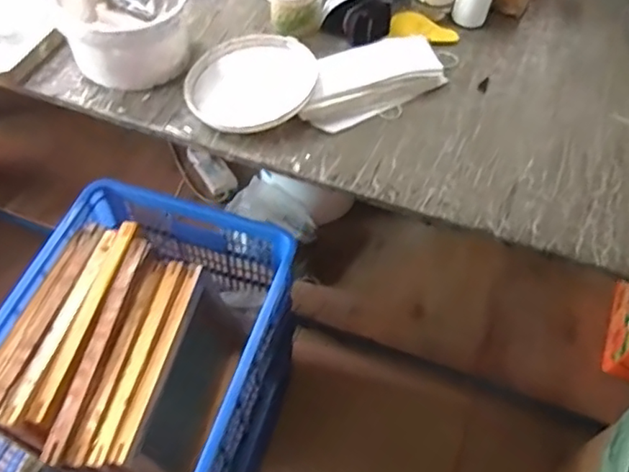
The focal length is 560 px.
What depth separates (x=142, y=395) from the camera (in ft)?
2.792

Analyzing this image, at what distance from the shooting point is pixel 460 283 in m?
1.371

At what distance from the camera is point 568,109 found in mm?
989

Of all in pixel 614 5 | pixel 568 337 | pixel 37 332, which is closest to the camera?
pixel 37 332

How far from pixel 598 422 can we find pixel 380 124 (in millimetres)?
831

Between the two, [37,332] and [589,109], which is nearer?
[37,332]

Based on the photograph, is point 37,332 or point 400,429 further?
point 400,429

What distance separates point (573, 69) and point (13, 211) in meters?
1.364

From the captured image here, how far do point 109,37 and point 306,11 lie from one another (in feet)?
1.147

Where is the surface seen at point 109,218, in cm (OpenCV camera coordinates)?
(-39.5, -3.1, 110.2)

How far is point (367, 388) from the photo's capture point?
1.424 metres

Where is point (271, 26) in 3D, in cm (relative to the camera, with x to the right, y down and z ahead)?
(-8.0, -38.6, 109.7)

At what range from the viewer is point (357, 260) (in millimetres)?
1447

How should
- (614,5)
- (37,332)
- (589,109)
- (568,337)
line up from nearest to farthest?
(37,332), (589,109), (614,5), (568,337)

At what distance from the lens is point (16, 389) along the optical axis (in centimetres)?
83.0

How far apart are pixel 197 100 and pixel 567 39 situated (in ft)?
2.301

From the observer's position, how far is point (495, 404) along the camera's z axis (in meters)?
1.333

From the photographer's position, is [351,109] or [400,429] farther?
[400,429]

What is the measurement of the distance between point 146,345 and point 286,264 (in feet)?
0.883

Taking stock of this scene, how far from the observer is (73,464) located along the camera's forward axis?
2.553 ft

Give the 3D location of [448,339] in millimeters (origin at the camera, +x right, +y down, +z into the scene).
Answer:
(319, 250, 1324)

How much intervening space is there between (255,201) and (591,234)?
848mm

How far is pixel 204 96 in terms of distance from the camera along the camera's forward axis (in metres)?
0.948
